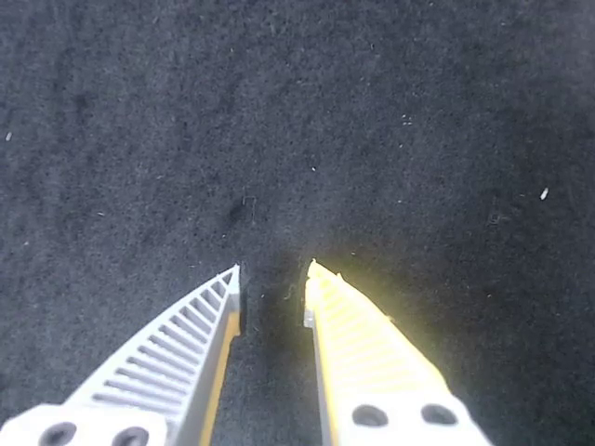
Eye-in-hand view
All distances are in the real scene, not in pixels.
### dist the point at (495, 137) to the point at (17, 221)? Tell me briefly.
Straight line: 16.1 centimeters.

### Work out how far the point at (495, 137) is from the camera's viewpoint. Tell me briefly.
It's 13.9 centimeters away.

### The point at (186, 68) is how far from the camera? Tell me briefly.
The depth is 14.1 centimeters.

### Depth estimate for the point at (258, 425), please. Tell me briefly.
Approximately 13.7 centimeters.

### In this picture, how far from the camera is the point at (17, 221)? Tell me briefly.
Close to 14.2 centimeters.

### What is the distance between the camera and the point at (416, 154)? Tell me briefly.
Depth: 13.9 centimeters.

